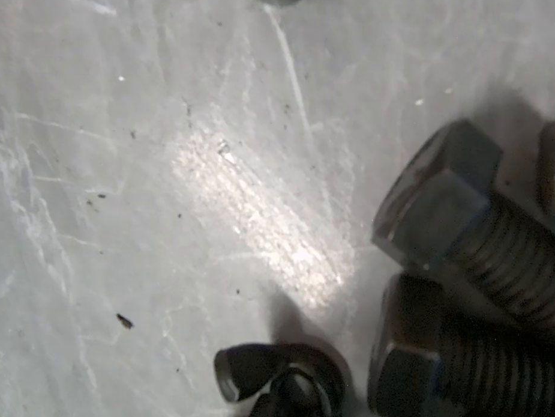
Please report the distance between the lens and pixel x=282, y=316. 10.5 centimetres
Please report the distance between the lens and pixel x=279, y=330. 10.6 centimetres
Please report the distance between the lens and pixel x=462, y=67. 7.4 centimetres
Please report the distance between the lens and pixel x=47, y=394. 15.3 centimetres
